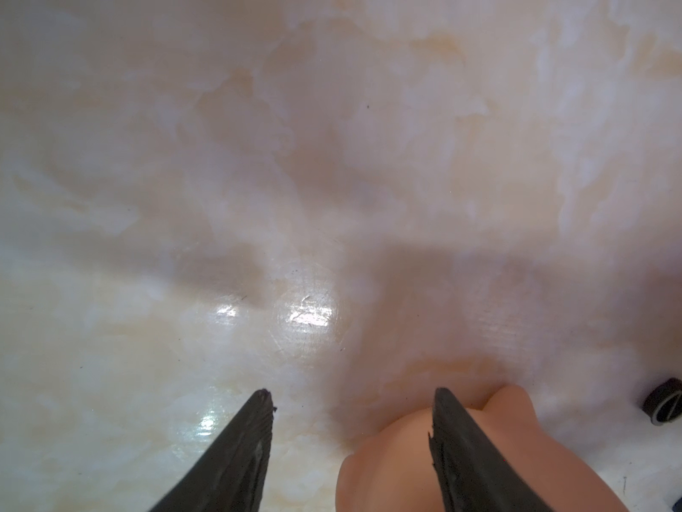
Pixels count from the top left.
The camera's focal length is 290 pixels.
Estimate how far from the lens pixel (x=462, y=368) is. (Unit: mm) 151
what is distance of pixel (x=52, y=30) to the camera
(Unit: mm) 73
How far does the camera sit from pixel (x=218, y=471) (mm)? 66
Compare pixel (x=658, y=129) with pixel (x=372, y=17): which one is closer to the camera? pixel (x=372, y=17)
